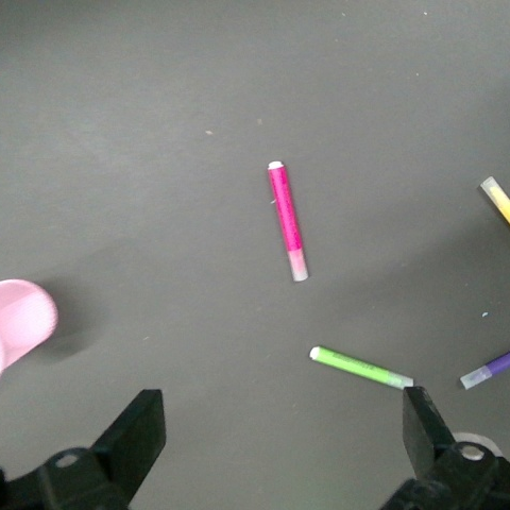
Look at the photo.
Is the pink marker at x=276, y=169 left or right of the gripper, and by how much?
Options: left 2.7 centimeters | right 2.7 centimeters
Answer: left 2.7 centimeters
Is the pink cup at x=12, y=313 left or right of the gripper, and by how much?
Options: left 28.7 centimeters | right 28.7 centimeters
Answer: left 28.7 centimeters
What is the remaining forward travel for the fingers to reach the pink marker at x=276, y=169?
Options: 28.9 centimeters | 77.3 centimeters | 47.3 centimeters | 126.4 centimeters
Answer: 28.9 centimeters
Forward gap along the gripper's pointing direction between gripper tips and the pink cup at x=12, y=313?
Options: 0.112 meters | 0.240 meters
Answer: 0.240 meters
